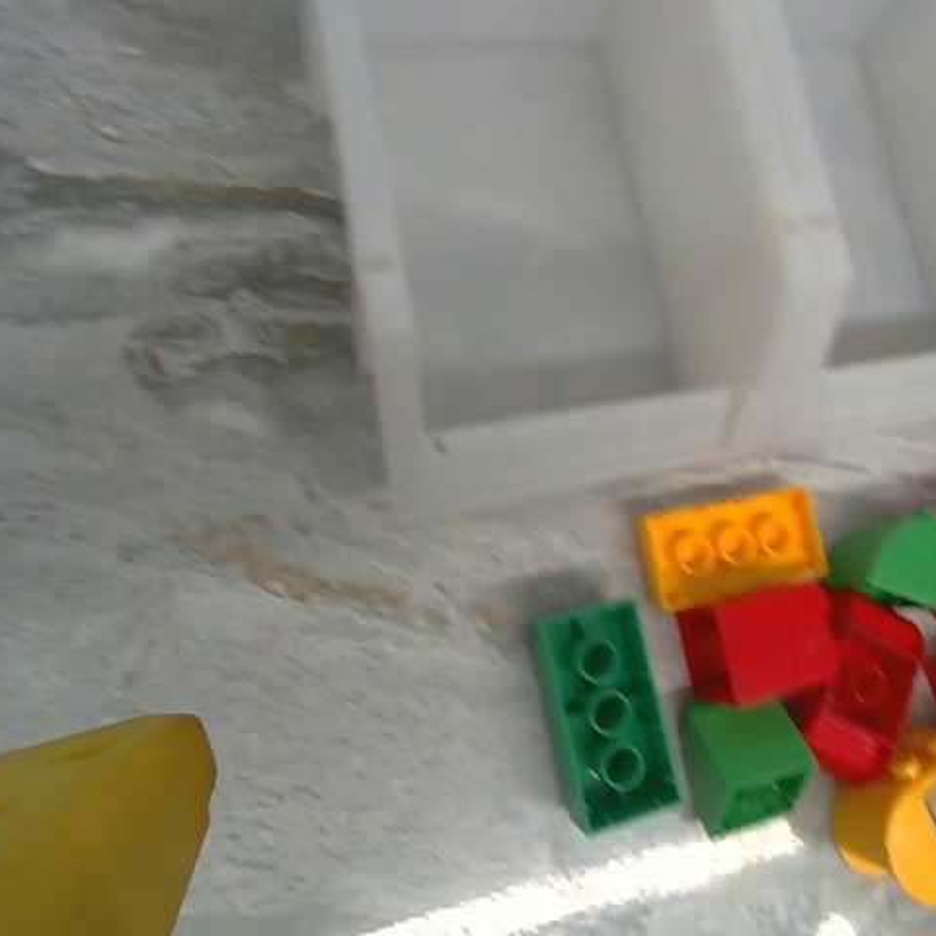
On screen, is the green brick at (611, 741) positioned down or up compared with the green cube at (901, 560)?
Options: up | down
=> down
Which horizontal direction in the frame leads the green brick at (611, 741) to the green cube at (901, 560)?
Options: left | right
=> right
